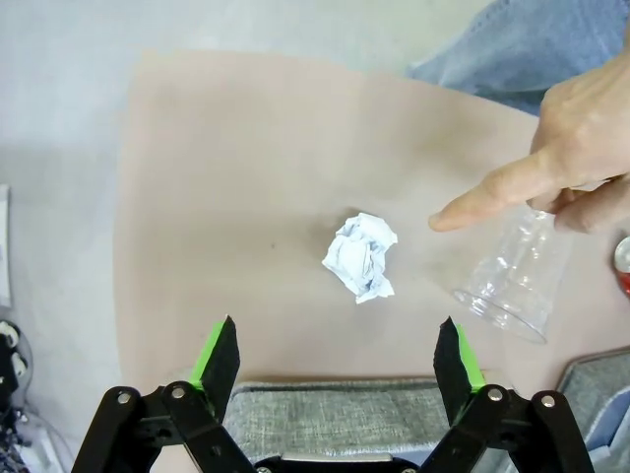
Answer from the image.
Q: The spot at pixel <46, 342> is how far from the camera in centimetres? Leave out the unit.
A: 111.2
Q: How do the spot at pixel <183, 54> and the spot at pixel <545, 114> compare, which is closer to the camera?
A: spot at pixel <545, 114>
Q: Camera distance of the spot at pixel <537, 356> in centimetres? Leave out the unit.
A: 32.6
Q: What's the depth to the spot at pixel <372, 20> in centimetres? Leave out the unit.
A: 103.0
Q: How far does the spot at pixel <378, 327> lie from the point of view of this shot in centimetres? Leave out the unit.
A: 29.5
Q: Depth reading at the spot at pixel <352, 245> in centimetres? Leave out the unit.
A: 25.6
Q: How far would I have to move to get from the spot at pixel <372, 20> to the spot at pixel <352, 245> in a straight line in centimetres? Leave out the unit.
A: 108.2
